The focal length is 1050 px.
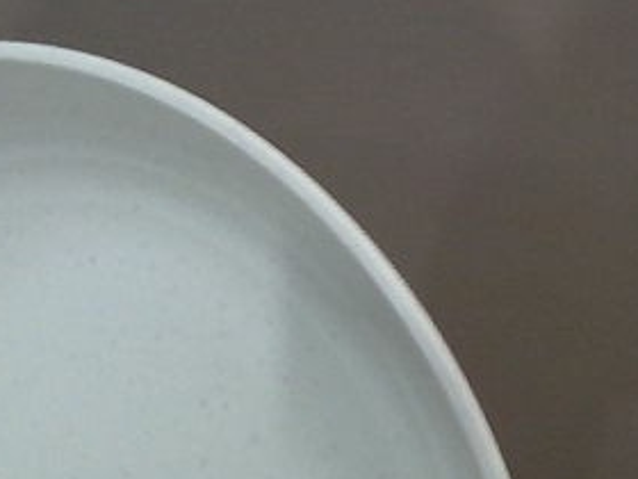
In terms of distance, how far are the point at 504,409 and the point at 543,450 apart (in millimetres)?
13

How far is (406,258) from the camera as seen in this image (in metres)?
0.265

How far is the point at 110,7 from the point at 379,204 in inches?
4.02

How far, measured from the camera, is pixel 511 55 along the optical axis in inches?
9.74

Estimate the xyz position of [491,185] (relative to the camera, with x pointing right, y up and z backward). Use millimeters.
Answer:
(42, 13, -253)

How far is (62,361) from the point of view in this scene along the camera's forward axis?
212 millimetres

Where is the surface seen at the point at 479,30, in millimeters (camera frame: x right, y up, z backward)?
(39, 51, -251)

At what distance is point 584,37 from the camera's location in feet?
0.781

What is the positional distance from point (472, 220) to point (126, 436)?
97mm

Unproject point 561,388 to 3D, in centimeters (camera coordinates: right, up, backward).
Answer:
(5.7, -3.5, -24.8)

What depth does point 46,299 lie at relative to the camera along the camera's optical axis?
0.211 meters

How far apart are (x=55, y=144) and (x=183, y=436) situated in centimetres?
5.8

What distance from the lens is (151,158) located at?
0.193 metres

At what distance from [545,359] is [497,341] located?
0.013 meters

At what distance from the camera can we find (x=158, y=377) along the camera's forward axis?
202 mm

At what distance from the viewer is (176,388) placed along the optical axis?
0.201 meters

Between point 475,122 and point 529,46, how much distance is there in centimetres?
2.3

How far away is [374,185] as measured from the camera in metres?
0.268
